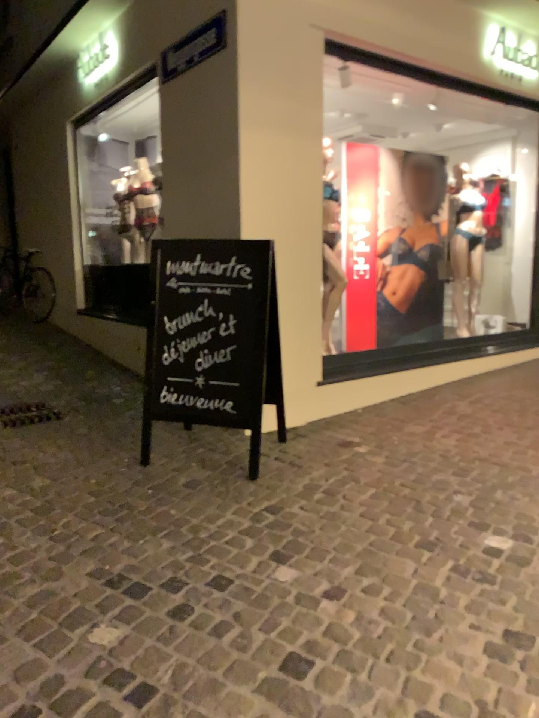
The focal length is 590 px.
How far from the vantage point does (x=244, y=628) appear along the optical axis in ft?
6.26

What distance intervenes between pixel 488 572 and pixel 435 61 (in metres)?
3.74

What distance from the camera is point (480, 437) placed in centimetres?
363

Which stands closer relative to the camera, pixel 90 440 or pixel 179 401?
pixel 179 401

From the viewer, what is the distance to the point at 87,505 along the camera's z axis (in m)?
2.77

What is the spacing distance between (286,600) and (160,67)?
3638 mm

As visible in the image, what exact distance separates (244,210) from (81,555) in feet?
6.94

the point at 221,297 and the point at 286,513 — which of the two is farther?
the point at 221,297

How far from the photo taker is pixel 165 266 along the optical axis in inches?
126

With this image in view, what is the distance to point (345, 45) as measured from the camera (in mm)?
3885

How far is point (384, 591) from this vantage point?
2.08 m

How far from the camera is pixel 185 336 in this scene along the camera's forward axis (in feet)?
10.4

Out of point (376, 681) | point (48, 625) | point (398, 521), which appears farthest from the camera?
point (398, 521)

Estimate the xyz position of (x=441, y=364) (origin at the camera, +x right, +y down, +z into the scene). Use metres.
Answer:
(1.43, 0.11, 4.89)

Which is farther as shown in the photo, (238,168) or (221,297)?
(238,168)

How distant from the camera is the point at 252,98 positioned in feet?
11.4

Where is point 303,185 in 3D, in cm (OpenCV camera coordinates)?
(22, -107, 378)

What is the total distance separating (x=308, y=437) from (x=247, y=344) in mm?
968

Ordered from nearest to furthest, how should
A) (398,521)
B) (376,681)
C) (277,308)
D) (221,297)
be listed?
(376,681) → (398,521) → (221,297) → (277,308)

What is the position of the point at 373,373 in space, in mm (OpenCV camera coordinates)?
(798, 167, 4461)

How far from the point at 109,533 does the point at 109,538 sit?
0.05 meters

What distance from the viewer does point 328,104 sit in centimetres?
493

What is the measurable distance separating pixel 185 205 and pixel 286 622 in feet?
9.20
